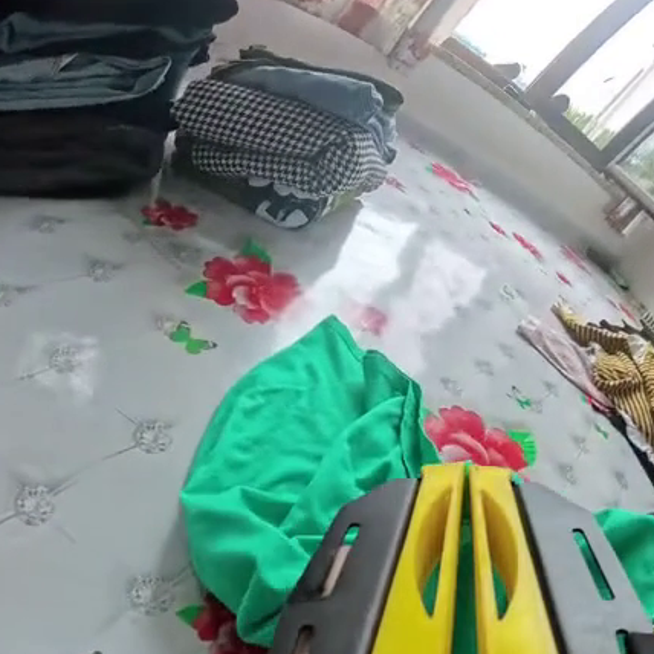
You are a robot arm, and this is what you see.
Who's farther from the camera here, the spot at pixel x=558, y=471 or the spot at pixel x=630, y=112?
the spot at pixel x=630, y=112
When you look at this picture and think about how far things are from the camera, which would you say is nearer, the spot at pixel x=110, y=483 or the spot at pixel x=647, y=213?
the spot at pixel x=110, y=483
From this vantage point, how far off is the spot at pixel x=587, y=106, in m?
around 1.90 metres
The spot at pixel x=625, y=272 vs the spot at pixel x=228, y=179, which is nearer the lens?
the spot at pixel x=228, y=179
